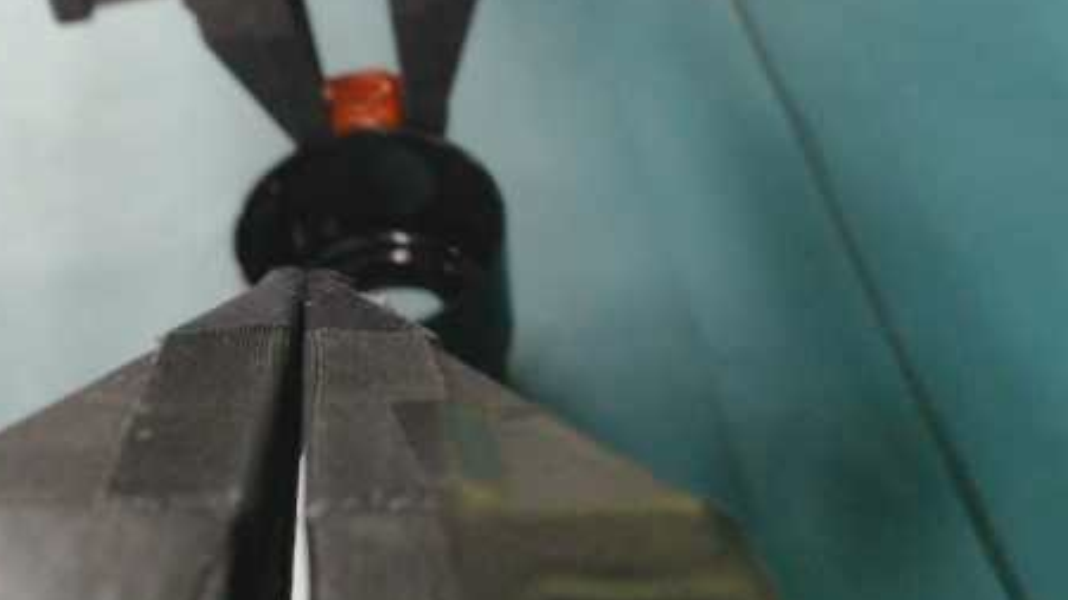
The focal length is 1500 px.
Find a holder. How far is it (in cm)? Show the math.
Pixel: (373, 228)
Edges: (261, 180), (509, 275)
Span in the image = sqrt((509 - 261)^2 + (275 - 180)^2) = 266 px
Real span: about 7.2 cm
Distance = focal length * real span / span in the image = 1500 * 7.2 / 266 = 40.6 cm
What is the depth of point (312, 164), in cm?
40.4
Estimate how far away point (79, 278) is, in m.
0.50
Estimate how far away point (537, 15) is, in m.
0.56
